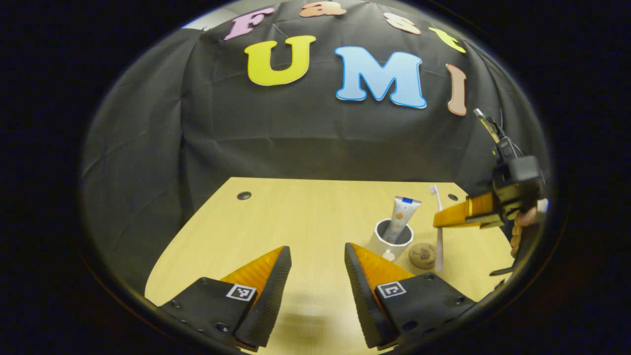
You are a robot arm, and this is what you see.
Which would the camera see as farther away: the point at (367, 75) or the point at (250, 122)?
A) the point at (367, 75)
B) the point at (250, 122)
B
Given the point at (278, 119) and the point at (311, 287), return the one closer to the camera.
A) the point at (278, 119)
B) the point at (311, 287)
B
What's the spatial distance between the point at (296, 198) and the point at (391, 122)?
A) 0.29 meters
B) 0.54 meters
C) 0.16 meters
B
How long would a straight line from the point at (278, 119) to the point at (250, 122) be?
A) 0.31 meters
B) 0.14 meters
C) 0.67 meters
B
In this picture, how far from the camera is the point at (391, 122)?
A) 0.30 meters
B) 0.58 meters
B
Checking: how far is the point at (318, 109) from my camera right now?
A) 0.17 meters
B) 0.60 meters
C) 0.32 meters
B
